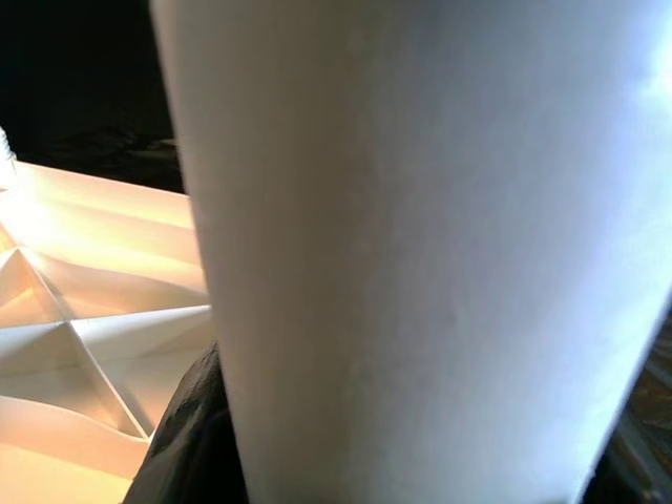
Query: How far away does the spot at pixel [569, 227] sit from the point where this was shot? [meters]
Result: It's roughly 0.049 meters from the lens.
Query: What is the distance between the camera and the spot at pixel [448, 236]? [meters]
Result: Somewhere near 0.048 meters.
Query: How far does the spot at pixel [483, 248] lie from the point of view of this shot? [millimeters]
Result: It's about 48 millimeters away.
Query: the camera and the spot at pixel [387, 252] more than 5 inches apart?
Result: No
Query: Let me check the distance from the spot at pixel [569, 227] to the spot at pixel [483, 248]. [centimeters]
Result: Around 1.0 centimeters.
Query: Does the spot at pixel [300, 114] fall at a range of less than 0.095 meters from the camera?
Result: Yes
